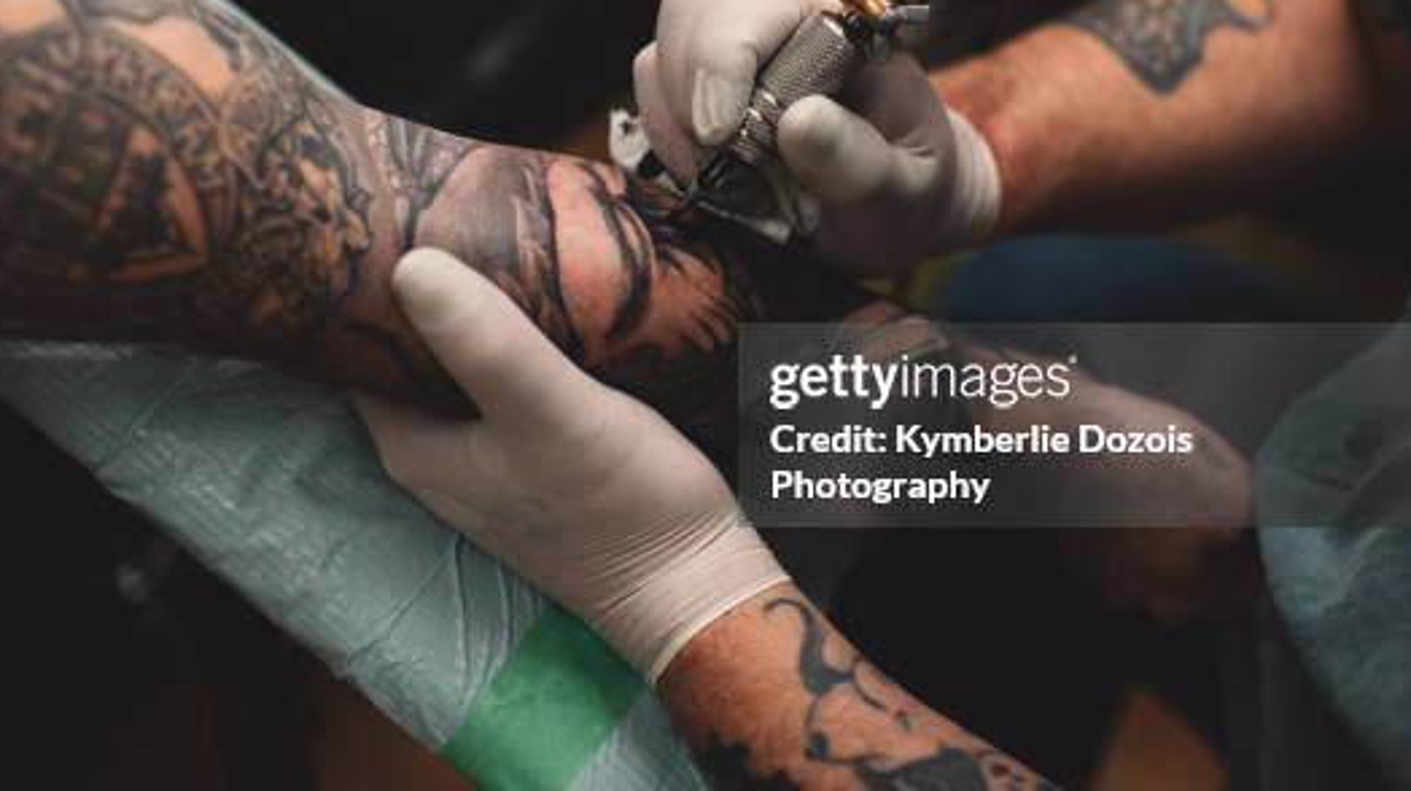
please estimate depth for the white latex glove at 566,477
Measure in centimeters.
~60.9 centimeters.
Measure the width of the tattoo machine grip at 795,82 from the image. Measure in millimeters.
~24 millimeters.
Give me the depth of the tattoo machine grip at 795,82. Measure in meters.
~0.602 meters.
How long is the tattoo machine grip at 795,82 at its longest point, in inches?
~2.3 inches.
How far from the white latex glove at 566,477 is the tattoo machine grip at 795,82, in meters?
~0.157 meters.
